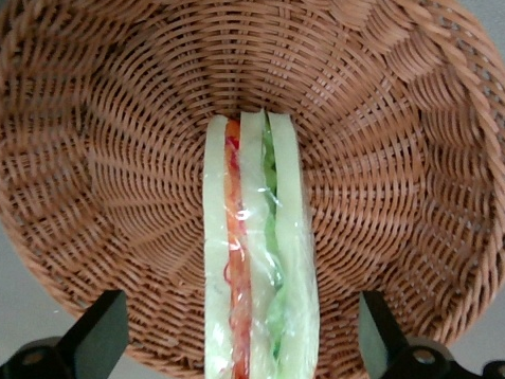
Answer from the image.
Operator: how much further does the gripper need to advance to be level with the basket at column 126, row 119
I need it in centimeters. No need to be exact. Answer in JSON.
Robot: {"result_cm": 10}
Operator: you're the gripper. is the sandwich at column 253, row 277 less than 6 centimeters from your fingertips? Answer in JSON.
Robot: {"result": true}
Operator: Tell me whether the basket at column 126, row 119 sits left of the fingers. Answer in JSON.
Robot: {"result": true}
